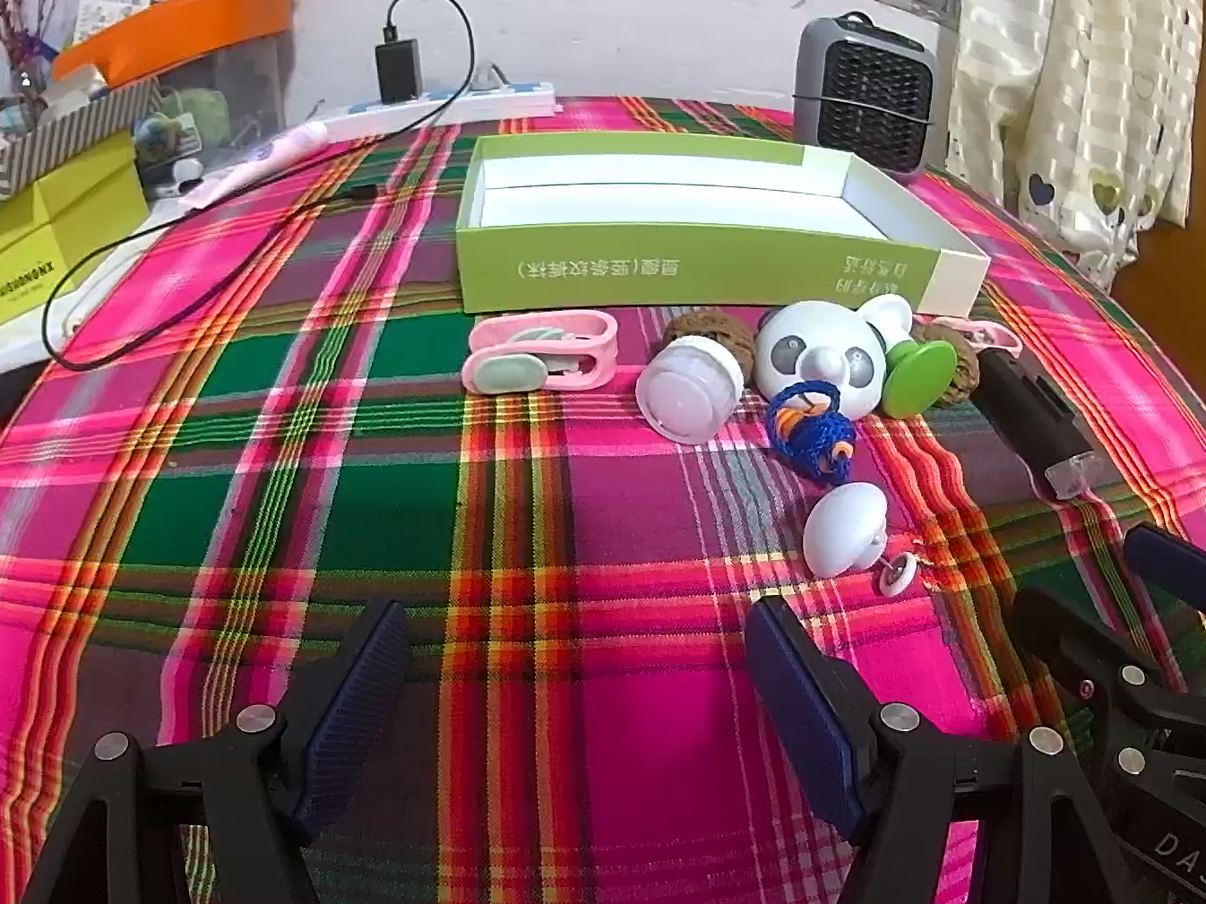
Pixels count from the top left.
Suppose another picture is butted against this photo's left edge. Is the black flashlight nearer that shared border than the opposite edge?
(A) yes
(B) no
B
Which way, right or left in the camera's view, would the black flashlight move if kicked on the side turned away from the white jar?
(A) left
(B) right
A
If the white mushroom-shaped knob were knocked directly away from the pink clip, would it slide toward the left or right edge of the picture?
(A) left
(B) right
B
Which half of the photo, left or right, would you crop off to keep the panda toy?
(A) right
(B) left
B
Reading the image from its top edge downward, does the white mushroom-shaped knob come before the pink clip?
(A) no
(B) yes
A
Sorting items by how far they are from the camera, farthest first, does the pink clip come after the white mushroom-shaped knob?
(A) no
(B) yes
A
